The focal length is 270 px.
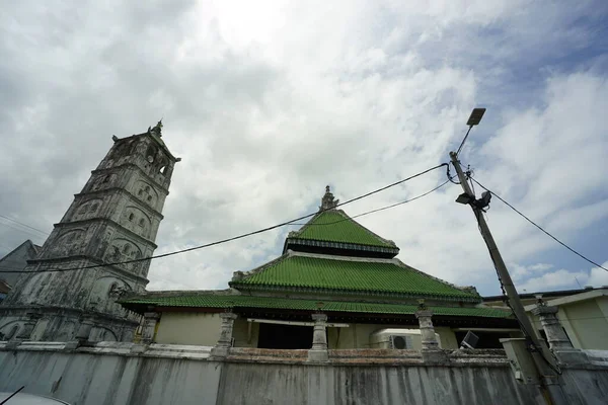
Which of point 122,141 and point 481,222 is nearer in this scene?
point 481,222

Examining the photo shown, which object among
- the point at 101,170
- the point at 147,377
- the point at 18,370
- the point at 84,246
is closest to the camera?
the point at 147,377

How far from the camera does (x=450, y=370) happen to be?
9.02 metres

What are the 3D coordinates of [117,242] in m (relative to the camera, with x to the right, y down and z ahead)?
(-20.36, 4.36, 29.73)

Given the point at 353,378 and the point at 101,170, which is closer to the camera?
the point at 353,378

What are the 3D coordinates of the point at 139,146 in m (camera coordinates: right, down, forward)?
(-22.56, -7.71, 37.41)

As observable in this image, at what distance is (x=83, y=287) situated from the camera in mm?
25094

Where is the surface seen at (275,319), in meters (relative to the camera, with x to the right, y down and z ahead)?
(-1.23, 5.00, 11.66)

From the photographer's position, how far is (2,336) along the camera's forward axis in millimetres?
23359

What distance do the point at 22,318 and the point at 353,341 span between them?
29.5 metres

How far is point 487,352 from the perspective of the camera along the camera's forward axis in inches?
372

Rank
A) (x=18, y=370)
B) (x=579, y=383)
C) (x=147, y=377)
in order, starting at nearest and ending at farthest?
(x=579, y=383), (x=147, y=377), (x=18, y=370)

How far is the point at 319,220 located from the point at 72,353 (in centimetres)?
1561

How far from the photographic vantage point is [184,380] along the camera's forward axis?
9438 millimetres

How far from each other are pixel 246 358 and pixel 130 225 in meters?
29.5

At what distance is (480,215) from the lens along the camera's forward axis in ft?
26.8

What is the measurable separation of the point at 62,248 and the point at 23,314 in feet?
21.8

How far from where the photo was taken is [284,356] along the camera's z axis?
9.63m

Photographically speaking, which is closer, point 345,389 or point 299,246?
point 345,389

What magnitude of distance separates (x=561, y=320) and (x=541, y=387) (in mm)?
10040

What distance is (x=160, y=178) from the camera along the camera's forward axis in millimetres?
39562

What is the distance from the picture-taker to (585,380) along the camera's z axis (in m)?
8.05

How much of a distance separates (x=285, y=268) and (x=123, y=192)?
86.5 ft
